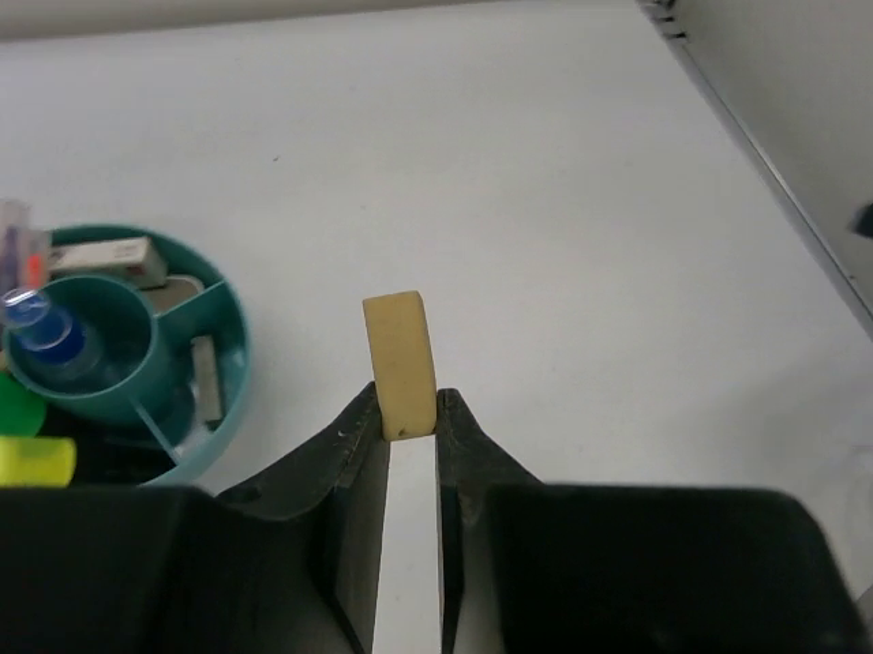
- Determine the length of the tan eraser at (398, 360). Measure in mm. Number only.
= 34
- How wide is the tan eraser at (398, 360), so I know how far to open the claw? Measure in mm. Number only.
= 14
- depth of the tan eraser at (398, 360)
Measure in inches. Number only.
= 4.9
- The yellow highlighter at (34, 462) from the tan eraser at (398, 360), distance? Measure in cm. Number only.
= 20.1
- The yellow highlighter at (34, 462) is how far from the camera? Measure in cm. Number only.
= 22.9
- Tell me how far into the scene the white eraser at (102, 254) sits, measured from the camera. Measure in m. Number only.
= 0.289
